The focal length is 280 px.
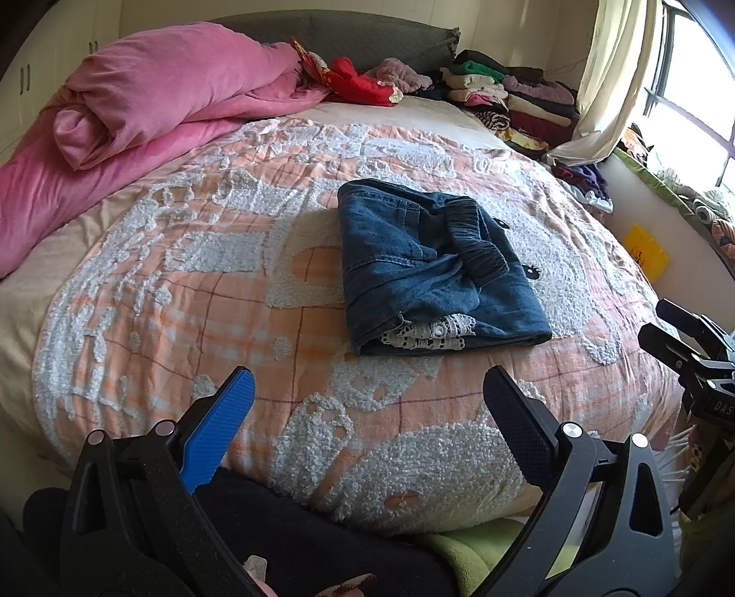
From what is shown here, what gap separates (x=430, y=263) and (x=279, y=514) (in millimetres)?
202

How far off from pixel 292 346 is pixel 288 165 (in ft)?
0.938

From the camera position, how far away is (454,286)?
20.0 cm

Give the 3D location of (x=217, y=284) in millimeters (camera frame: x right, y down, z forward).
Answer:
(-131, -8, 225)

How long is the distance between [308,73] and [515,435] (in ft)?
4.264

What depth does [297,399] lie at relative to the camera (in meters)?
0.185

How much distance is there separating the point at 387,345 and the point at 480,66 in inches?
75.96

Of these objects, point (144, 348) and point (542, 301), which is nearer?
point (144, 348)

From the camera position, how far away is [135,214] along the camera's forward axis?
28.1 cm

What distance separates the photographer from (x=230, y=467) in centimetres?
15.9

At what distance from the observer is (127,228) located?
26.7 centimetres

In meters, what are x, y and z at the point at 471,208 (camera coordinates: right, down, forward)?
(0.100, -0.081, 0.251)

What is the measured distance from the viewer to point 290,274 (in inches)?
9.67

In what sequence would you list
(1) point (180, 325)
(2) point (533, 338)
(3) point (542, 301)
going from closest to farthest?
(1) point (180, 325) → (2) point (533, 338) → (3) point (542, 301)

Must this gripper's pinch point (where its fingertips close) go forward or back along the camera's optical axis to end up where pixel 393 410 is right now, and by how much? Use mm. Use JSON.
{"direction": "forward", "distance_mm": 60}

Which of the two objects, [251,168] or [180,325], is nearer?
[180,325]

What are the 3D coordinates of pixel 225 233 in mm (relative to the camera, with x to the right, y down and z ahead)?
(-154, -66, 278)

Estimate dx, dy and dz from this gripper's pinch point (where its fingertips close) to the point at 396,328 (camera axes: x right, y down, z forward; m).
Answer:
(0.019, -0.012, 0.053)

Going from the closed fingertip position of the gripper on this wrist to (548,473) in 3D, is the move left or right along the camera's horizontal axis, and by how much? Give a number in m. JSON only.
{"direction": "right", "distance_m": 0.050}

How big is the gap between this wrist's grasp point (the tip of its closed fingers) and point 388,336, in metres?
0.068

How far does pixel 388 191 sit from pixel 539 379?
24.1 cm

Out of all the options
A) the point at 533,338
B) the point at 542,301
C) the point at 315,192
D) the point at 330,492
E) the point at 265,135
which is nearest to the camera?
the point at 330,492

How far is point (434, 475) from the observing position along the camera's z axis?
17.2 cm

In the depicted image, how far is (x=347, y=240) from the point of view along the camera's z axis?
0.224m

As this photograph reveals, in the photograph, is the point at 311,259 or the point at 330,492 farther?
the point at 311,259

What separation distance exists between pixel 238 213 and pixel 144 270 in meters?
0.131

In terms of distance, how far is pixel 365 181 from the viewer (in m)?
0.289
